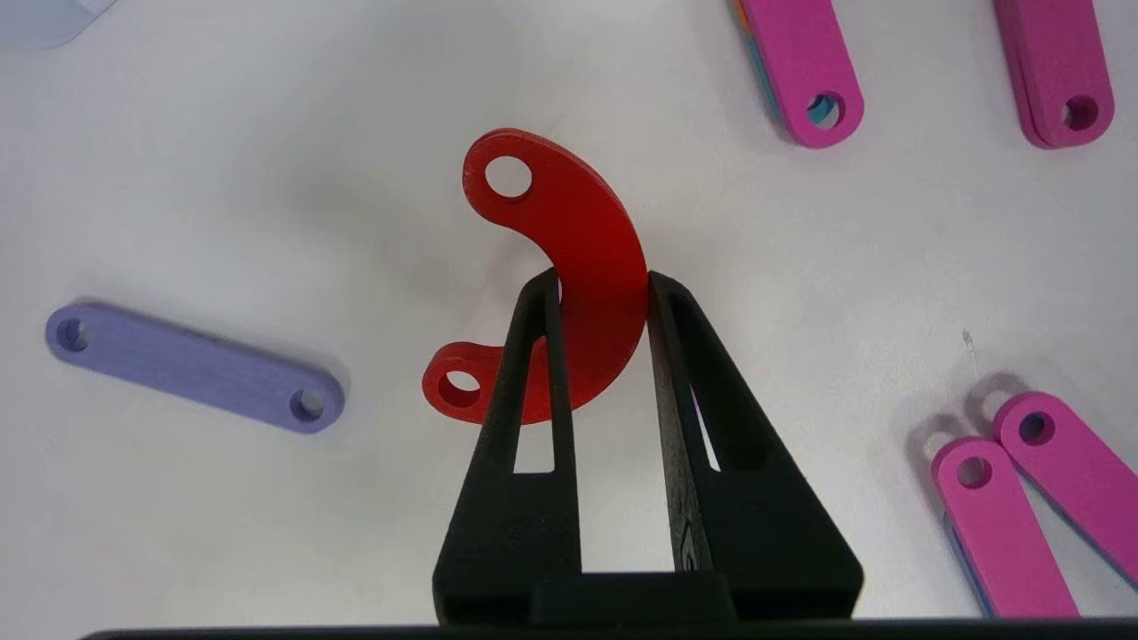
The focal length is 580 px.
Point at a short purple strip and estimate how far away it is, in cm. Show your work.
Location: (190, 366)
Edge pixels: (47, 321), (342, 409)
Span in the image = sqrt((342 - 47)^2 + (409 - 321)^2) = 308 px
Real span: about 9.1 cm
Depth = focal length * real span / span in the image = 580 * 9.1 / 308 = 17.1 cm
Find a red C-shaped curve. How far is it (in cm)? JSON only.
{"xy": [569, 212], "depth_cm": 12.2}
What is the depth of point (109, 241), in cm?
17.3
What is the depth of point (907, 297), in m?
0.161
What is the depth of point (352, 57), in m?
0.163
